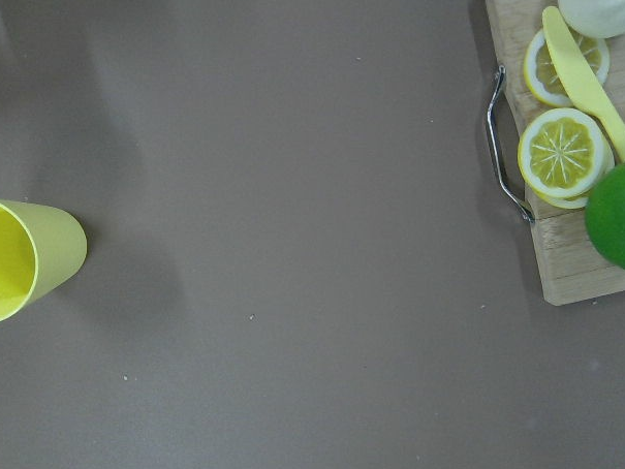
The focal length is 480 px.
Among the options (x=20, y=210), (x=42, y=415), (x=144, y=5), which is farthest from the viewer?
(x=42, y=415)

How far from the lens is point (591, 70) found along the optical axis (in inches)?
12.52

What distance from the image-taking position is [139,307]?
36.6 centimetres

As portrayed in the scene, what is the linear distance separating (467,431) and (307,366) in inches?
5.29

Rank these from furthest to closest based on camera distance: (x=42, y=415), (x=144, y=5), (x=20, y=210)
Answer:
1. (x=42, y=415)
2. (x=144, y=5)
3. (x=20, y=210)

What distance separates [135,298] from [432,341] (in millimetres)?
227

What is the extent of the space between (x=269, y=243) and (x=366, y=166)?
92 mm

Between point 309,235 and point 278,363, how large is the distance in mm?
101

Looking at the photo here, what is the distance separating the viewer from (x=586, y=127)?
1.034ft

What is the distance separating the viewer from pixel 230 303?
364 mm

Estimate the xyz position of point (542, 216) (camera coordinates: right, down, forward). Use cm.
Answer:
(16.2, -1.3, 33.6)

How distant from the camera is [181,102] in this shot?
0.351 metres

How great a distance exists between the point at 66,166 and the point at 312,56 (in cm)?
19.8

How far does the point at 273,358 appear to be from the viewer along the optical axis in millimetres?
368

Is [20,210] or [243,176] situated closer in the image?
[20,210]

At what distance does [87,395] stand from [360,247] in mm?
239

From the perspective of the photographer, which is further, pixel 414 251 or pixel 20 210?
pixel 414 251

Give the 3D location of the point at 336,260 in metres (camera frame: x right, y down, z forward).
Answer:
(0.018, 0.020, 0.360)

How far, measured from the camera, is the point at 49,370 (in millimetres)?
372

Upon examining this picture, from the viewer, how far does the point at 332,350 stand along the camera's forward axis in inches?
14.43

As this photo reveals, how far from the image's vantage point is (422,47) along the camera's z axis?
0.344m

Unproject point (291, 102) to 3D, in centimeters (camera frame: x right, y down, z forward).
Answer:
(-1.5, -9.6, 35.0)
